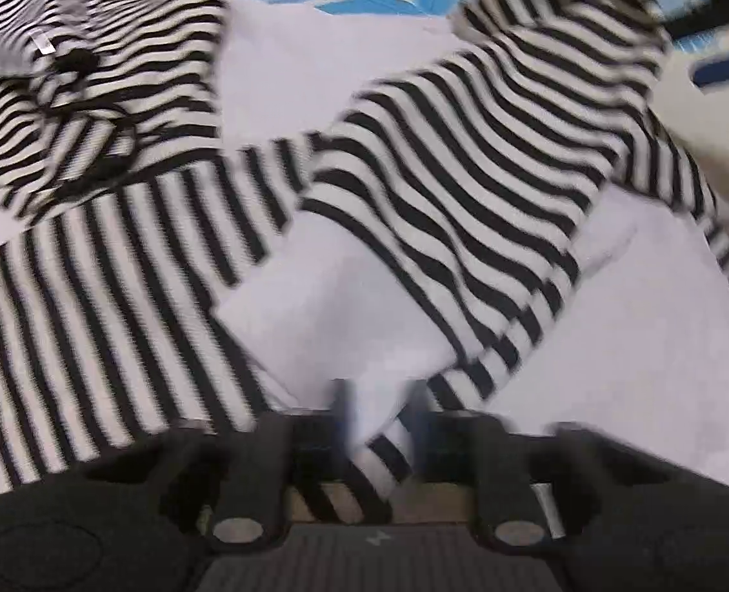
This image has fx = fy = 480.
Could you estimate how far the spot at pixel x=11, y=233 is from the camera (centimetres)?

19.0 cm

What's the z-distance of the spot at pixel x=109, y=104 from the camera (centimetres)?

20.7 cm

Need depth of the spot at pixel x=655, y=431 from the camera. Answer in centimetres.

17.6 cm

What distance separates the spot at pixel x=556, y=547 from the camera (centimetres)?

5.6 cm

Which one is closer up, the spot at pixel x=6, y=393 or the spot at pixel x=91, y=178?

the spot at pixel x=6, y=393

